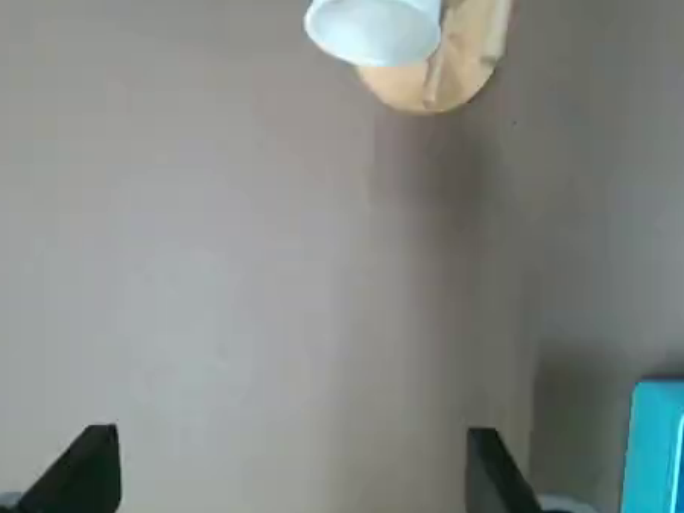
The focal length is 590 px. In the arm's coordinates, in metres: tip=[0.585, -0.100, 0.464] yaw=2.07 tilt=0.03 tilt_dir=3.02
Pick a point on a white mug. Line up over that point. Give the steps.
White mug: pixel (374, 12)
Spot straight below the gripper: (319, 248)
Error right in the picture ≈ 0.039 m
Error up in the picture ≈ 0.176 m
Picture right, in the arm's axes = (cos(yaw), sin(yaw)) = (cos(2.07), sin(2.07)) = (-0.479, 0.878)
Picture up, in the arm's axes = (-sin(yaw), cos(yaw)) = (-0.878, -0.479)
Move = error right × picture right + error up × picture up = 0.039 × (-0.479, 0.878) + 0.176 × (-0.878, -0.479) = (-0.173, -0.050) m
Target = tip + move = (0.585, -0.100) + (-0.173, -0.050) = (0.412, -0.150) m
Length of the move = √((-0.173)² + (-0.050)²) = 0.180 m
Lined up to begin with (within 0.02 m)? 0.180 ≥ 0.02, so no
